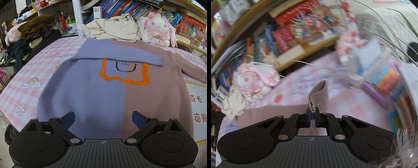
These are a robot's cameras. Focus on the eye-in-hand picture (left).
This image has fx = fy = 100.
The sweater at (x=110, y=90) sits 210 mm from the camera.
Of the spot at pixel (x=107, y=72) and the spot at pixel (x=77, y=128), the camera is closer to the spot at pixel (x=77, y=128).
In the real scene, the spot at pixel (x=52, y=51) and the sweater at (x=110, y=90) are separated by 400 mm, point to point.
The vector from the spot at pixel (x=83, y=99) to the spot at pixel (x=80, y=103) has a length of 13 mm.
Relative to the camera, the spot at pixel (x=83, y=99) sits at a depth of 200 mm.
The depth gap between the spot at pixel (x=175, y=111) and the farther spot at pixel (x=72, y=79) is 83 mm.
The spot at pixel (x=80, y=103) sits 193 mm from the camera.
